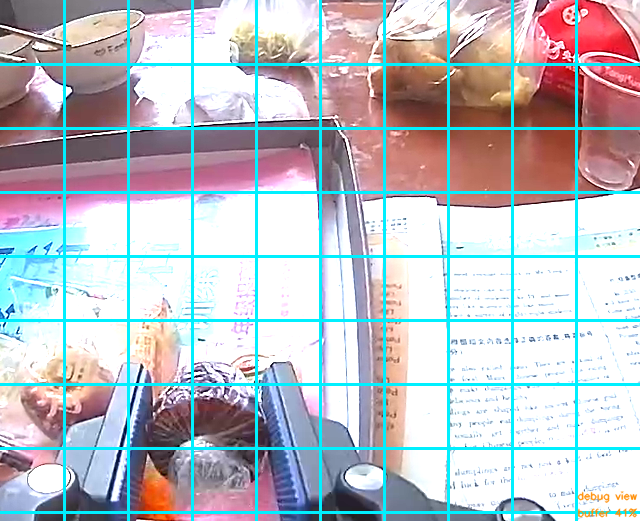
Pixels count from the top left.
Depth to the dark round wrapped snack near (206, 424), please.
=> 10.5 centimetres.
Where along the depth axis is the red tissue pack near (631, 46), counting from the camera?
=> It's about 33.0 centimetres away.
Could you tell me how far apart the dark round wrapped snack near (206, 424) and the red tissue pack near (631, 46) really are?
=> Approximately 40.2 centimetres.
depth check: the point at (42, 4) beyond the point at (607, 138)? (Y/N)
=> Y.
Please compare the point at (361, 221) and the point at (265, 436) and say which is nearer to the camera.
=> The point at (265, 436) is closer to the camera.
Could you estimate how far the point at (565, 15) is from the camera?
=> Approximately 36.3 centimetres.
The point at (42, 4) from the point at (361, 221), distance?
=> Close to 135.0 centimetres.
